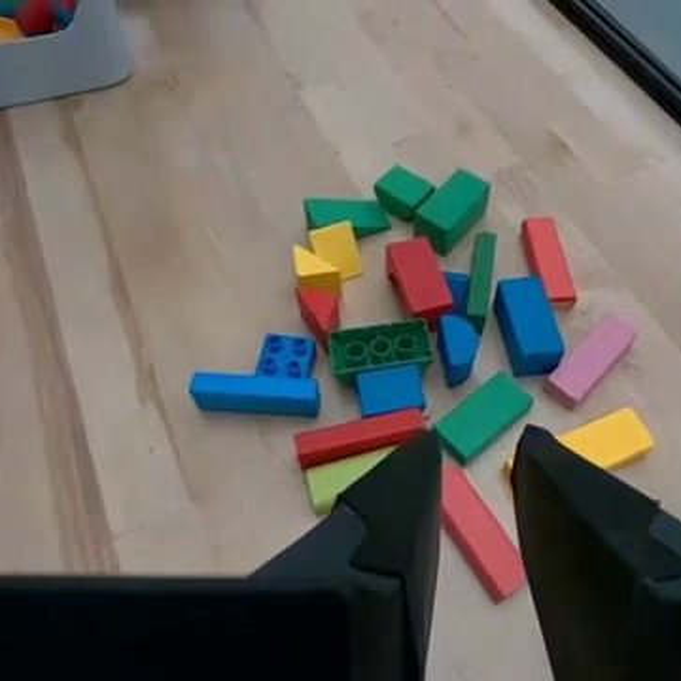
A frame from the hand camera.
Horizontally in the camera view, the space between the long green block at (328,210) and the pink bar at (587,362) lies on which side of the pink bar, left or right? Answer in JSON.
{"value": "left"}
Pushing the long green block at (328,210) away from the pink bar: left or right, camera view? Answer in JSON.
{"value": "left"}
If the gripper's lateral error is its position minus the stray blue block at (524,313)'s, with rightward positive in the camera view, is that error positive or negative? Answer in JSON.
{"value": "negative"}
